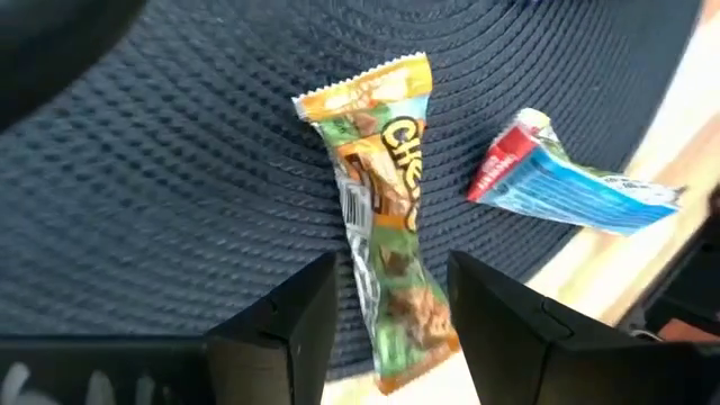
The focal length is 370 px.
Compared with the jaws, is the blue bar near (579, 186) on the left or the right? Right.
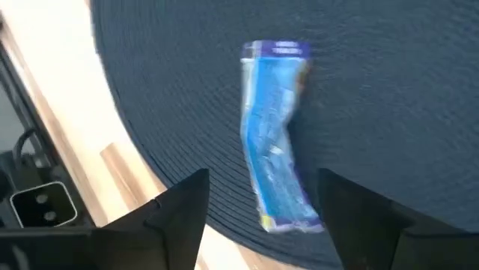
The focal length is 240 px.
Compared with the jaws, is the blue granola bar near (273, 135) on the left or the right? Right.
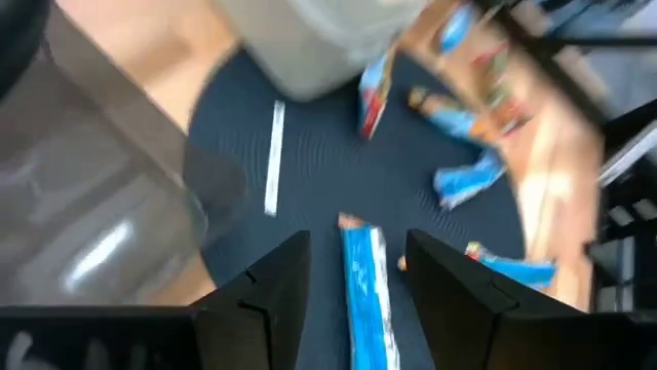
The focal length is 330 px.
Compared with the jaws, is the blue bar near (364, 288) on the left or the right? Right.
